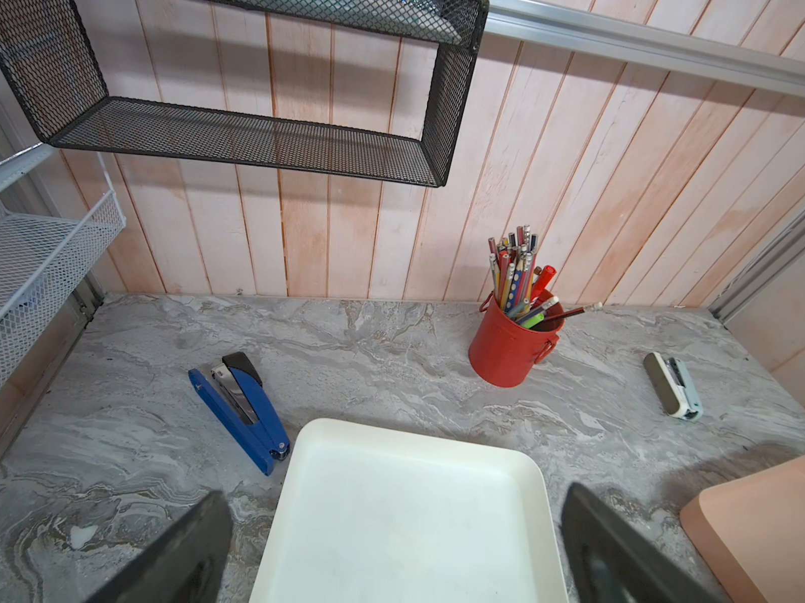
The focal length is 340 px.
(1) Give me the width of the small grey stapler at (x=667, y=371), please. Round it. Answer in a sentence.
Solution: In reality, the small grey stapler at (x=667, y=371) is 0.05 m wide.
